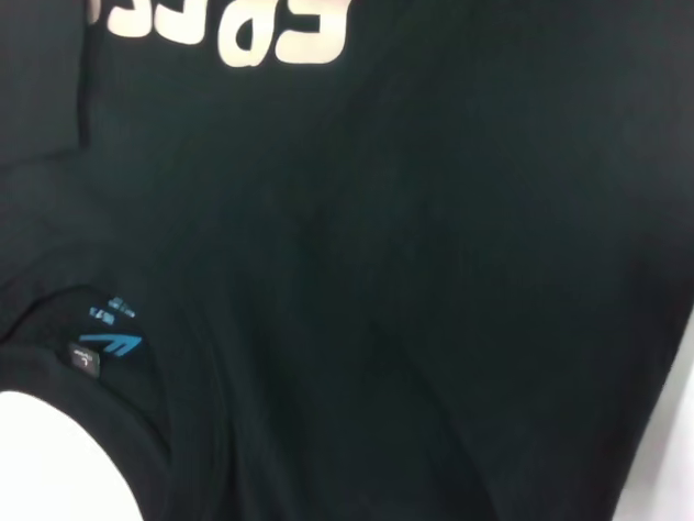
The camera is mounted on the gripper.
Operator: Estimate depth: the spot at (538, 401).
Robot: The spot at (538, 401) sits about 8.4 in away.
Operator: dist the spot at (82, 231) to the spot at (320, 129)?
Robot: I'd say 5.7 in.
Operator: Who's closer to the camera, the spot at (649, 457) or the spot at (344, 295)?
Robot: Pretty sure it's the spot at (649, 457).
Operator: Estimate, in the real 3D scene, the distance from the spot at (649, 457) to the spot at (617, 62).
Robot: Looks like 4.8 in.
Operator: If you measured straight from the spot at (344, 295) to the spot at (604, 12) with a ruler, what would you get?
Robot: Best guess: 5.2 in.
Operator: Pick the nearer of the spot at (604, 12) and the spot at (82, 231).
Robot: The spot at (604, 12), by the look of it.
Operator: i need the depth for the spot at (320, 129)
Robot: The camera is 10.6 in from the spot at (320, 129).
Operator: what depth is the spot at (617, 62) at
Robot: Estimated at 8.4 in.
